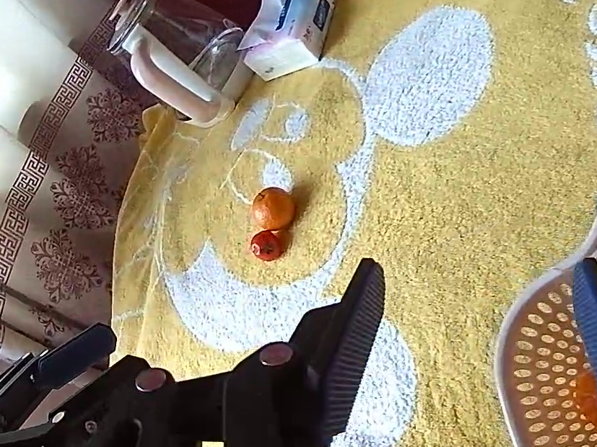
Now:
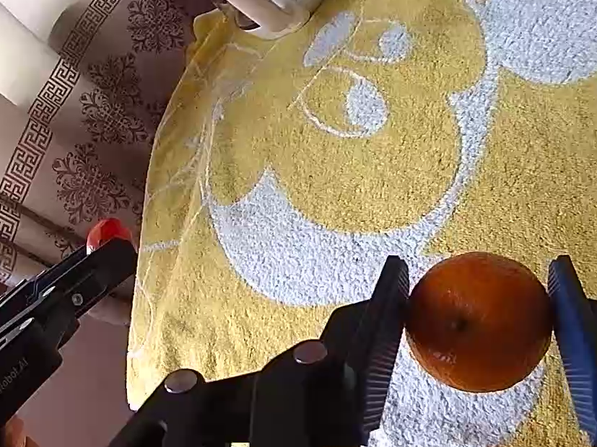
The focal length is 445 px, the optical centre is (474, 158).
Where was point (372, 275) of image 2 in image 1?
[286, 319]
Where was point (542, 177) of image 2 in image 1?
[406, 225]
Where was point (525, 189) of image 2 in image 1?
[393, 237]
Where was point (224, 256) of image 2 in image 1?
[178, 317]
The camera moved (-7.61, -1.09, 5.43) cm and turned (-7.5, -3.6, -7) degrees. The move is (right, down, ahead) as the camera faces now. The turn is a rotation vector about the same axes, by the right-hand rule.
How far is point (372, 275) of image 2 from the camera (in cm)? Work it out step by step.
In image 1: (286, 319)
Lens distortion: too large to triangulate
Estimated depth ≈ 29.8 cm
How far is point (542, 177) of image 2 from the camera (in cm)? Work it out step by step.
In image 1: (406, 225)
Lens distortion: small
Corrected for the turn = (406, 225) rotated by (7.5, 3.6, 7) degrees = (431, 159)
Parallax in x = 431 − 542 = -111 px
Pixels from centre = 431 − 474 = -43 px
Depth = (focal length × move right − pixels from centre × move ahead) ÷ parallax = (445 × (-7.61) − (-43) × 5.43) ÷ (-111) = (-3386.45 − (-233.49)) ÷ (-111) = -3152.96 ÷ (-111) = 28.4 cm
